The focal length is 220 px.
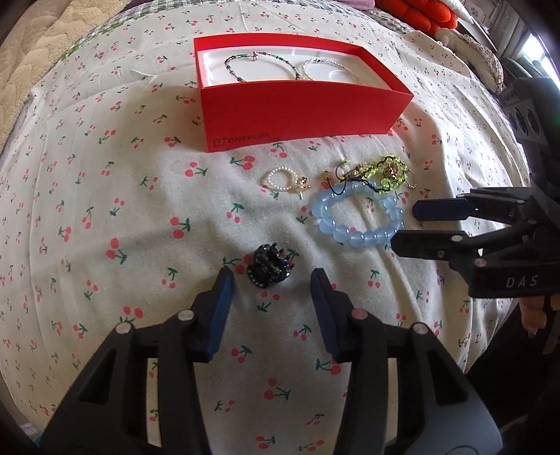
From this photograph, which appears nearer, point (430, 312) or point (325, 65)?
point (430, 312)

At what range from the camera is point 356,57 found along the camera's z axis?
17.2 cm

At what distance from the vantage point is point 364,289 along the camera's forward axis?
12.4cm

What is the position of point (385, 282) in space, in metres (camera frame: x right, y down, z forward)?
(0.077, 0.042, 0.127)

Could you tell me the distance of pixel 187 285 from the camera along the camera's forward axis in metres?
0.111

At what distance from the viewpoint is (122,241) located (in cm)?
11.1

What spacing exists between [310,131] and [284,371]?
167 mm

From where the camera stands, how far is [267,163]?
14.9 cm

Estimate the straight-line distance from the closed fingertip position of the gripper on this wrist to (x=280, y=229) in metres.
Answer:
0.030

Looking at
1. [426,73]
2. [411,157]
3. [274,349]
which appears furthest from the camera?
[426,73]

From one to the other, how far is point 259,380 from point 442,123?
0.318 metres

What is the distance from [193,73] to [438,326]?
0.324 metres

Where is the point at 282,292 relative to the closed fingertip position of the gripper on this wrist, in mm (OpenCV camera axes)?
(7, 6, -12)

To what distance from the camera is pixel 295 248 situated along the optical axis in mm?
132

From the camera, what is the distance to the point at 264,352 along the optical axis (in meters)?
0.102

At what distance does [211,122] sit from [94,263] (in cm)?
12.0

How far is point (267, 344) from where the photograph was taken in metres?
0.105

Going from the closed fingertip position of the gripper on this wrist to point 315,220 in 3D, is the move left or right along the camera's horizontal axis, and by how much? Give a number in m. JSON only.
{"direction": "right", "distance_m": 0.030}

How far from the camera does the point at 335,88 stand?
0.120 metres

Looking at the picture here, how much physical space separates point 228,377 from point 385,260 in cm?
12.5

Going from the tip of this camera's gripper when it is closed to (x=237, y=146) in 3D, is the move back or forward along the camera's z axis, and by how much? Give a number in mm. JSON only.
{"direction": "forward", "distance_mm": 19}

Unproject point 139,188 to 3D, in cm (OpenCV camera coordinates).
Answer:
(-8.7, -2.2, 12.3)

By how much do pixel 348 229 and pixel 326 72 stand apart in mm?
141

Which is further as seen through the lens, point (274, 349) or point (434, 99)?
point (434, 99)

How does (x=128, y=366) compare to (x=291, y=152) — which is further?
(x=291, y=152)

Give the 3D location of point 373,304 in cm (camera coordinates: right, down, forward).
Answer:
(6.6, 5.4, 12.0)

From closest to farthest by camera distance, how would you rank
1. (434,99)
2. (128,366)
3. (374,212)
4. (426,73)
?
(128,366) → (374,212) → (434,99) → (426,73)
